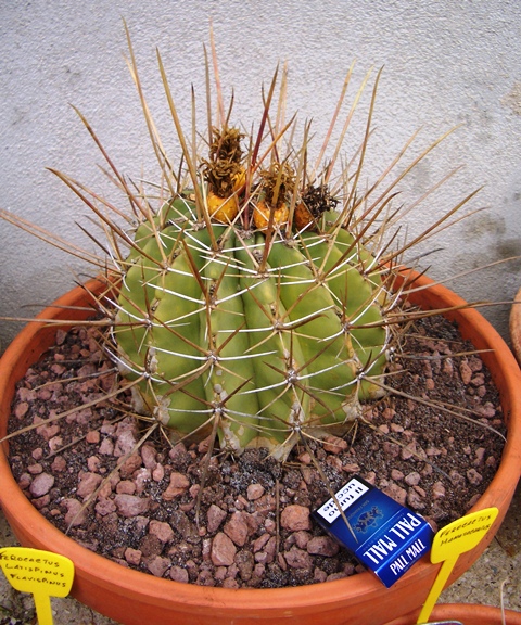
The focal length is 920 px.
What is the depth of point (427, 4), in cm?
104.6
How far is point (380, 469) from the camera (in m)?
0.82
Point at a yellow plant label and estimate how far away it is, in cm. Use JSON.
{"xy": [455, 548], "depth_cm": 71.7}
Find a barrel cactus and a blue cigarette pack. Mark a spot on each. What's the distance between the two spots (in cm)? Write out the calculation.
Barrel cactus: pixel (250, 310), depth ≈ 75.0 cm
Blue cigarette pack: pixel (376, 528), depth ≈ 71.5 cm
Difference in the image plane ≈ 19.5 cm
Depth difference = 75.0 - 71.5 = 3.5 cm
Straight-line distance = √(difference in the image plane² + depth difference²) = √(19.5² + 3.5²) = 19.8 cm
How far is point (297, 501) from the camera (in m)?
0.78
